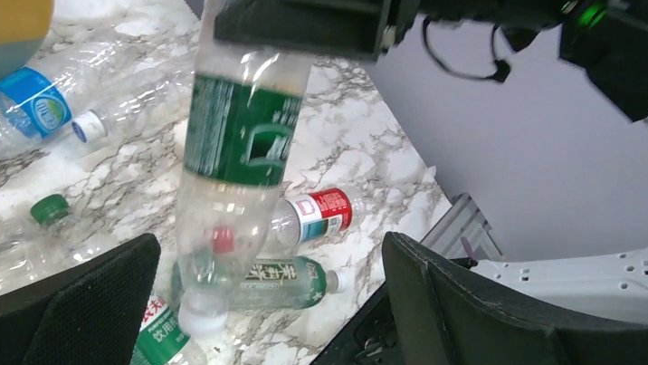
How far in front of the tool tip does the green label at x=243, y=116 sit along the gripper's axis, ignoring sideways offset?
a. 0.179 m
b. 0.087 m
b. 0.087 m
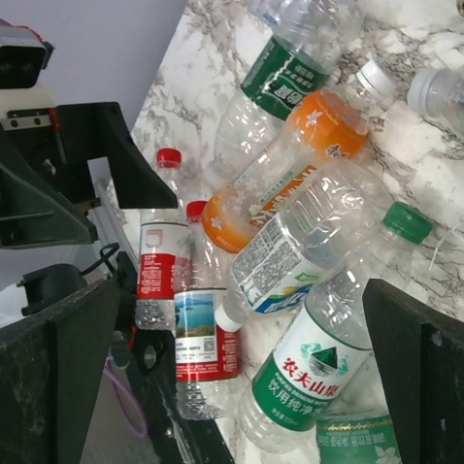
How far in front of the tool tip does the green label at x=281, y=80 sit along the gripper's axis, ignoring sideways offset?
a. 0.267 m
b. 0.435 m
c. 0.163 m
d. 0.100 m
a. 0.267 m
